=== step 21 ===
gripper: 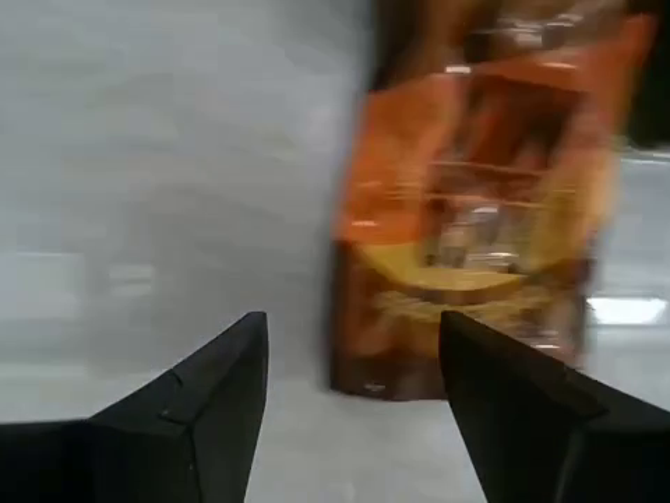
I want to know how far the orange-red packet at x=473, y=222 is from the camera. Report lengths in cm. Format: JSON {"estimate_cm": 12.9}
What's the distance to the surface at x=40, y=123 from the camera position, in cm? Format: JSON {"estimate_cm": 11.5}
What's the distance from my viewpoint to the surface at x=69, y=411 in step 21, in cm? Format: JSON {"estimate_cm": 12.4}
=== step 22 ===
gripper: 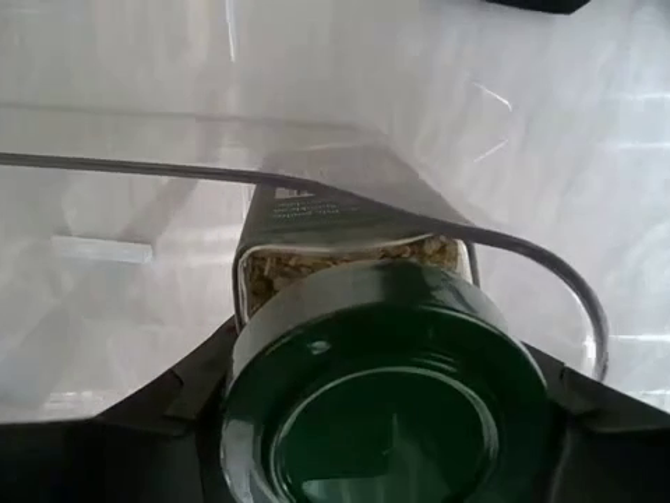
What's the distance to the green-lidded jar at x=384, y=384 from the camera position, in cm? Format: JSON {"estimate_cm": 6.4}
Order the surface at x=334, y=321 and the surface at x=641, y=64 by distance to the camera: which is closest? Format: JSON {"estimate": "surface at x=334, y=321"}
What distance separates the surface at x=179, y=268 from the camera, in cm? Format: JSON {"estimate_cm": 19.8}
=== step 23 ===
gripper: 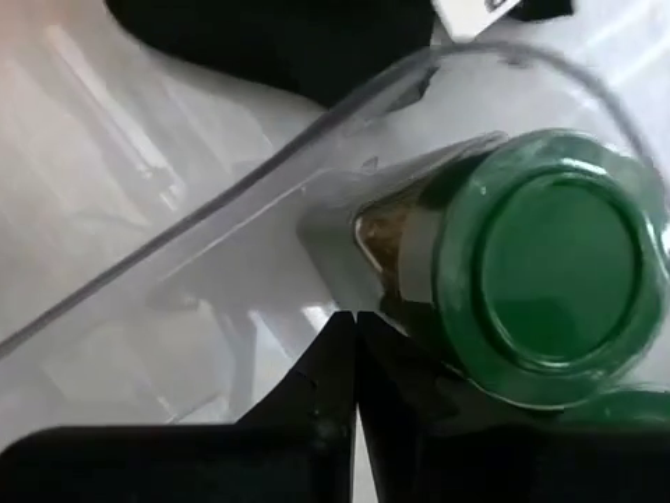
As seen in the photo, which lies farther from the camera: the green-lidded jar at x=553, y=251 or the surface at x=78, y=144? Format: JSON {"estimate": "surface at x=78, y=144"}
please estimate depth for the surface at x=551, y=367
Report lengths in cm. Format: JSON {"estimate_cm": 7.3}
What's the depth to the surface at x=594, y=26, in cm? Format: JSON {"estimate_cm": 19.0}
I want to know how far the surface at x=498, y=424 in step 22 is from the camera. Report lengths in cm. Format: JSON {"estimate_cm": 6.6}
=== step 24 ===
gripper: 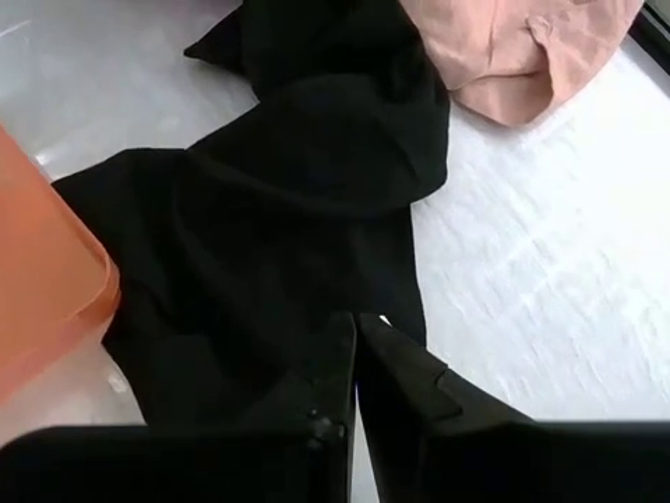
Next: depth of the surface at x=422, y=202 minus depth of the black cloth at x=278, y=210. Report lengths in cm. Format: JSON {"estimate_cm": 6.7}
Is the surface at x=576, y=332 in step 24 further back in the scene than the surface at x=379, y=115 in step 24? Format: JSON {"estimate": true}
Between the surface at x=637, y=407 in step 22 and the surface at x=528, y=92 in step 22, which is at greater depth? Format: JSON {"estimate": "surface at x=528, y=92 in step 22"}
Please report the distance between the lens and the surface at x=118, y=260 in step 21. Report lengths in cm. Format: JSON {"estimate_cm": 12.3}
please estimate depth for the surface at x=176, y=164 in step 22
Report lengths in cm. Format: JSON {"estimate_cm": 17.6}
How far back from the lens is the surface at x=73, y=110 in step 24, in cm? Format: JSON {"estimate_cm": 29.1}
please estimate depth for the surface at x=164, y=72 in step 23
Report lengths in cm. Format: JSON {"estimate_cm": 16.5}
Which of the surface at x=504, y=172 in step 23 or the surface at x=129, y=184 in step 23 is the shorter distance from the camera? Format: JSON {"estimate": "surface at x=504, y=172 in step 23"}
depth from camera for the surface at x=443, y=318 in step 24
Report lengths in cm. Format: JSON {"estimate_cm": 30.5}
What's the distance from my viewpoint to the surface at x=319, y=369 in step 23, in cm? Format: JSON {"estimate_cm": 7.4}
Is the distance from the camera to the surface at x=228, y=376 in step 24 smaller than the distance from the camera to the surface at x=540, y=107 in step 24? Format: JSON {"estimate": true}
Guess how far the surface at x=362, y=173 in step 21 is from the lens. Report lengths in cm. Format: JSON {"estimate_cm": 12.9}
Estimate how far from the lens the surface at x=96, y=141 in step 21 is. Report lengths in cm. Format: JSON {"estimate_cm": 11.9}
